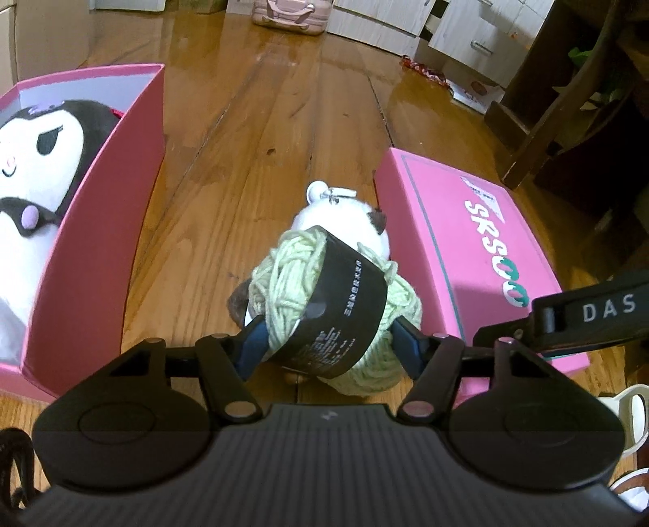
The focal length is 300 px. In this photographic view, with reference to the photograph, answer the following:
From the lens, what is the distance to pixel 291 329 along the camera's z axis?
12.2 cm

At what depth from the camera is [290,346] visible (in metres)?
0.122

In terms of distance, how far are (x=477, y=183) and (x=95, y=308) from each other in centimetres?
39.8

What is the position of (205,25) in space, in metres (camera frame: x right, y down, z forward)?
(-0.368, -0.701, 0.670)

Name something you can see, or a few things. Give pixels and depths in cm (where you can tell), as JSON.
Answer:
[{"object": "pink suitcase", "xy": [288, 16], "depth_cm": 73.7}, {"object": "black-and-white plush doll", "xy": [36, 161]}, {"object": "open pink box", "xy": [101, 226], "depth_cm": 12.8}, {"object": "pink lid", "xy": [466, 251], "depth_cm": 24.5}, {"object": "small white plush keychain", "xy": [345, 214]}, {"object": "light green yarn ball", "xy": [283, 283], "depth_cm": 13.1}]

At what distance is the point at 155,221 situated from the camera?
227mm

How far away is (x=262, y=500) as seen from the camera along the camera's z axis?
3.6 centimetres

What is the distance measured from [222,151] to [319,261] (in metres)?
0.240

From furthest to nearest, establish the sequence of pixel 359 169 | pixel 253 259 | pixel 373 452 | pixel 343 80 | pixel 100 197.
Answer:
pixel 343 80 → pixel 359 169 → pixel 253 259 → pixel 100 197 → pixel 373 452

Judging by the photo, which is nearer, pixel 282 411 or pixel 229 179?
pixel 282 411

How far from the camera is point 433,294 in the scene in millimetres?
211

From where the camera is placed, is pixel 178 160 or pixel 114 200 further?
pixel 178 160

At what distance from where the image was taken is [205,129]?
0.325 m

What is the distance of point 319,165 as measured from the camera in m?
0.341

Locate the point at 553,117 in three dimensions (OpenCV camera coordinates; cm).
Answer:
(38.6, -23.4, 36.4)

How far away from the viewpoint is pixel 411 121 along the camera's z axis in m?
0.527

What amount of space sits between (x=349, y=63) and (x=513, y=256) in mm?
673

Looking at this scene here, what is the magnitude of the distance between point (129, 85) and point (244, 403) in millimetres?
289
